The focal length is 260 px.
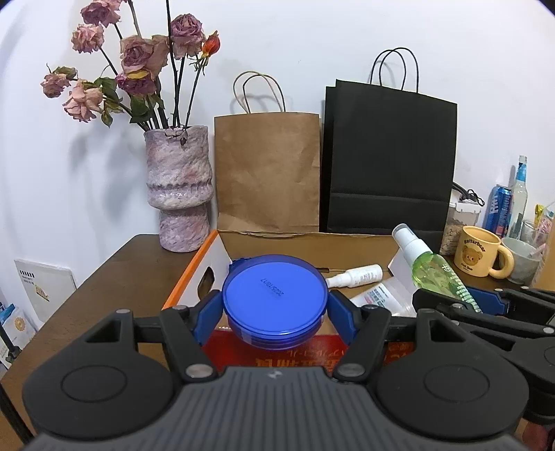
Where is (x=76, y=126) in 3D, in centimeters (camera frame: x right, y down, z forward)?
(-53.2, -28.0, 49.6)

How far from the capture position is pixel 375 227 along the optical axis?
0.458 meters

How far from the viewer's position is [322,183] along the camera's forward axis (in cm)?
49.3

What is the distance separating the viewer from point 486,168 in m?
0.512

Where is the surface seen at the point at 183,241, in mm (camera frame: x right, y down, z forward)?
(-180, 19, 483)

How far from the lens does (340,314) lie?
122 millimetres

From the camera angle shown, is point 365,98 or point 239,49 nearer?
point 365,98

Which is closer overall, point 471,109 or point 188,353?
point 188,353

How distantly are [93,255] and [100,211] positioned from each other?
0.509 ft

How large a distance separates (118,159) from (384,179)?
59.6 cm

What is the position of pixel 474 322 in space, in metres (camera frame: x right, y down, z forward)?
(0.099, 0.045, 0.095)

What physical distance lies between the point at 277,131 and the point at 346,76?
0.201 m

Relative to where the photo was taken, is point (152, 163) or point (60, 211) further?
point (60, 211)

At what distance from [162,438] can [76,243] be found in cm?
83.5

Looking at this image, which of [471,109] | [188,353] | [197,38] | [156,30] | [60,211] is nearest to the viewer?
[188,353]

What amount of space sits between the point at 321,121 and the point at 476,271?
0.442m

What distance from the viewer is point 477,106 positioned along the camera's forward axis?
0.451 metres

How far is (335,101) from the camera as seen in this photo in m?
0.389

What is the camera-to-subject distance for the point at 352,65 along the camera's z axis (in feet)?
1.467

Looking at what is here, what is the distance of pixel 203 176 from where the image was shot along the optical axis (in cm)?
45.6

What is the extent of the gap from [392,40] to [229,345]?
2.097 ft

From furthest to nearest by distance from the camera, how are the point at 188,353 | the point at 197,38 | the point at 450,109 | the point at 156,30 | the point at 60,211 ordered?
the point at 60,211 → the point at 156,30 → the point at 450,109 → the point at 197,38 → the point at 188,353

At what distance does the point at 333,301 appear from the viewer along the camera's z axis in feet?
0.447
